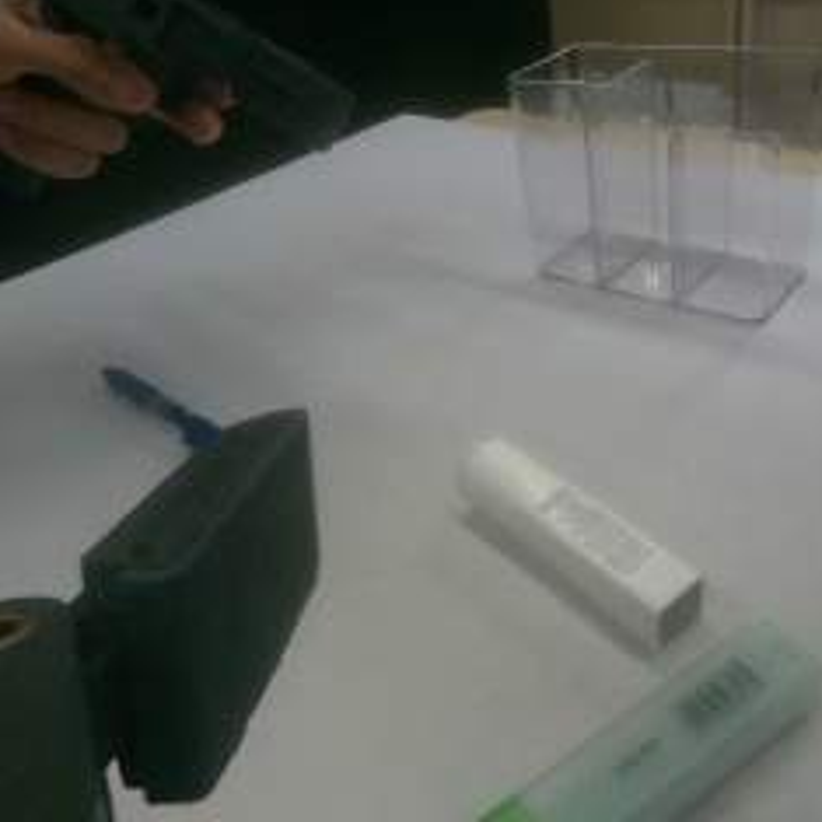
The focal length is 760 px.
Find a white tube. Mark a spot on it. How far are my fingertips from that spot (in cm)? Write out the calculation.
Where the fingertips would meet: at (573, 446), depth ≈ 11.2 cm
White tube: at (578, 540), depth ≈ 22.3 cm
Forward = object depth - fingertip depth = 22.3 - 11.2 = 11.1 cm
Right of the fingertips ≈ 1.1 cm
Down from the fingertips ≈ 3.4 cm
Total distance = √(forward² + right² + down²) = √(11.1² + 1.1² + 3.4²) = 11.7 cm
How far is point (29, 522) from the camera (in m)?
0.30
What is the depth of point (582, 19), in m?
1.86
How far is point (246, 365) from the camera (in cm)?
37.0
